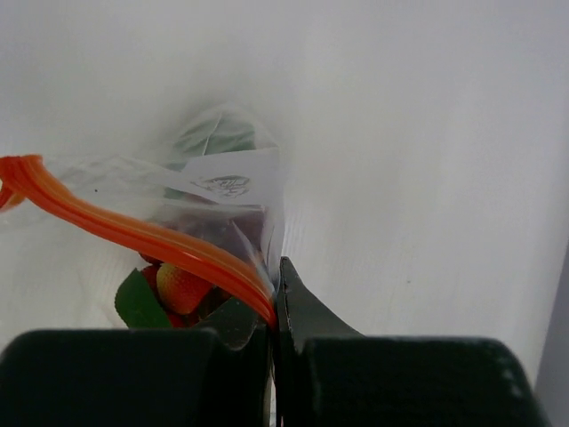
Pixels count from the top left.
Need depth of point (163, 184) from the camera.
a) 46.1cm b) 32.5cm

b)

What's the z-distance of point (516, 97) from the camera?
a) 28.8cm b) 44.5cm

b)

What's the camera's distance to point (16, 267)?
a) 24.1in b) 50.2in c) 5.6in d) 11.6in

d)

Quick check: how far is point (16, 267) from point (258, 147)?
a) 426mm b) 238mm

b)

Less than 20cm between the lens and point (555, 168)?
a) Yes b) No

b)

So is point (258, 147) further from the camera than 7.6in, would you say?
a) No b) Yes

b)

